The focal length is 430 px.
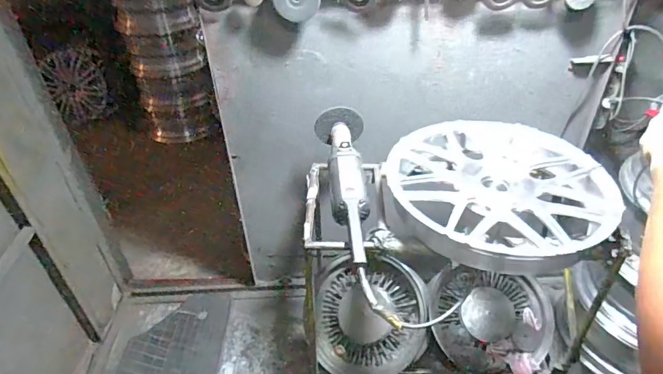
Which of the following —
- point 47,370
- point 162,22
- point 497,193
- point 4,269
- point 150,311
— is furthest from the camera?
point 162,22

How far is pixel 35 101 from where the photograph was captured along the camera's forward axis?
3.884 feet

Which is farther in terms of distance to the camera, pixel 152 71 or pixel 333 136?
pixel 152 71

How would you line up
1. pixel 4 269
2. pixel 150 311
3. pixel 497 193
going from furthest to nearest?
pixel 150 311, pixel 4 269, pixel 497 193

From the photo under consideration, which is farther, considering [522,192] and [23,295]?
[23,295]

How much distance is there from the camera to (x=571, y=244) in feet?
2.582

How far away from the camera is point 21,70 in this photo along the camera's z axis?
114.3cm

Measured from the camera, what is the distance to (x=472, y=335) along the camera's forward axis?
120.7cm

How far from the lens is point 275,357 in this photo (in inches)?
55.70

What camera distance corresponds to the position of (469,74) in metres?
1.203

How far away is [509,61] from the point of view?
46.06 inches

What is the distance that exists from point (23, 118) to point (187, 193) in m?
0.689

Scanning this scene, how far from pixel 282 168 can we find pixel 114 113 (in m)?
1.512

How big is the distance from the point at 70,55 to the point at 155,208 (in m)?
1.169

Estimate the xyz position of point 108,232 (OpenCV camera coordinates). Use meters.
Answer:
(-0.765, 0.156, 1.499)

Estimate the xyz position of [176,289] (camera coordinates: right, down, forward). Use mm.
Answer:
(-576, 381, 1621)

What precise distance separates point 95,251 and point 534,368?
138.9cm

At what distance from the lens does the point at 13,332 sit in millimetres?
1096

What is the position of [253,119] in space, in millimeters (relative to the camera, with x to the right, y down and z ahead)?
(-232, -204, 1283)

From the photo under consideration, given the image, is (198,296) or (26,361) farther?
(198,296)

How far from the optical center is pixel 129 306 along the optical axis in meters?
1.544

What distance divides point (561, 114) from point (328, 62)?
704 millimetres

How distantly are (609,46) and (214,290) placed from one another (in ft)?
4.884
